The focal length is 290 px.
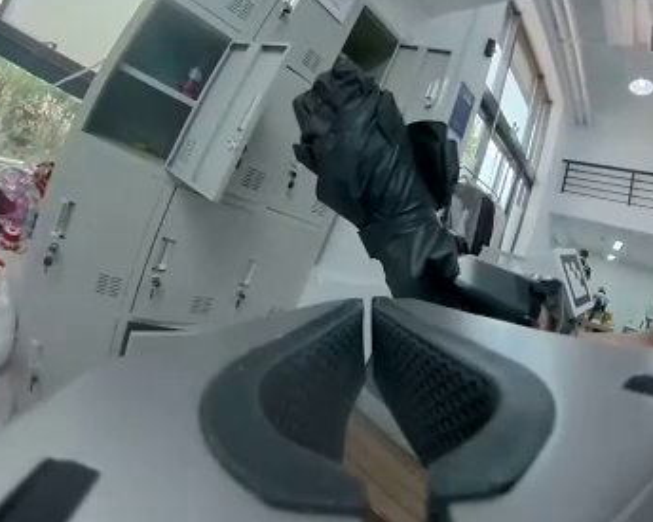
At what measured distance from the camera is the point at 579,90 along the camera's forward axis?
3.543 m

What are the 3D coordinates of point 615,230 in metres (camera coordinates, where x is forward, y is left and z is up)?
(4.090, -5.672, 0.142)

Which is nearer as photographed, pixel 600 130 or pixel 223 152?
pixel 223 152

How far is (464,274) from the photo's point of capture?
0.188 m

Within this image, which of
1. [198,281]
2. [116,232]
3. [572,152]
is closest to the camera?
[116,232]

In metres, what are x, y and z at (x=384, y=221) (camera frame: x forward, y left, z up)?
(0.215, -0.044, 0.029)

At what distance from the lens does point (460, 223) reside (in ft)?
7.425

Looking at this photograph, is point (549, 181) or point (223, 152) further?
point (549, 181)

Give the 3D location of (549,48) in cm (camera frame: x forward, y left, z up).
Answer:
(286.9, -362.3, 320.5)

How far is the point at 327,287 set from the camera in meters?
1.206

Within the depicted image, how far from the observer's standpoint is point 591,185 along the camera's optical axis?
435.0 cm

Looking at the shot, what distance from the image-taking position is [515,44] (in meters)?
2.723

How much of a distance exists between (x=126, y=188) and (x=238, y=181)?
0.324 metres

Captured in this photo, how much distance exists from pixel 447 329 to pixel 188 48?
1.191 metres

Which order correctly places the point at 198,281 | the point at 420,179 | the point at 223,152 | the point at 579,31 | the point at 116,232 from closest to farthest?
the point at 420,179
the point at 223,152
the point at 116,232
the point at 198,281
the point at 579,31

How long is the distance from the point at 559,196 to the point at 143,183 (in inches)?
271.18

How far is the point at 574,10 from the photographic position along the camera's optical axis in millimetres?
2116

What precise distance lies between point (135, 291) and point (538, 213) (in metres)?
5.975

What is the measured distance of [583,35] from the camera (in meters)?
2.430

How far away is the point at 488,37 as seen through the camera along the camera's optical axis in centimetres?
194.5

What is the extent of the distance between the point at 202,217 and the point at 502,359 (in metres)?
0.903

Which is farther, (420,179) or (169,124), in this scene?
(169,124)

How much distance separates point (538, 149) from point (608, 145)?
68.64 inches
